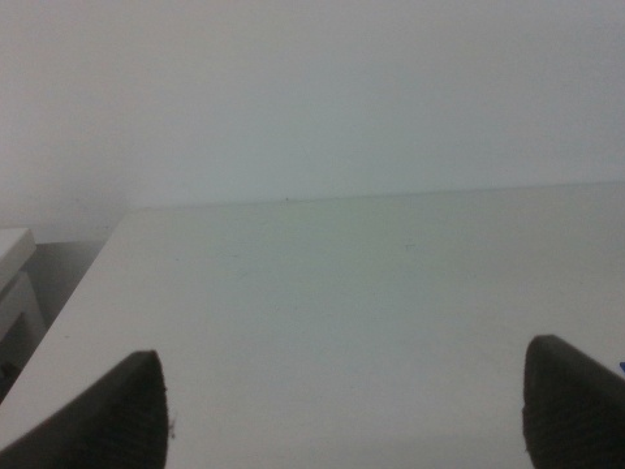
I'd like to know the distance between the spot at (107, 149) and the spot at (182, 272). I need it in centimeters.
18.3 cm
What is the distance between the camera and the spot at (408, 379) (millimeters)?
382 mm
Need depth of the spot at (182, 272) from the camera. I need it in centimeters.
52.9 cm
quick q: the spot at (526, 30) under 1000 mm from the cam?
yes
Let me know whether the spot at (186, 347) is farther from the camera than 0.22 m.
yes
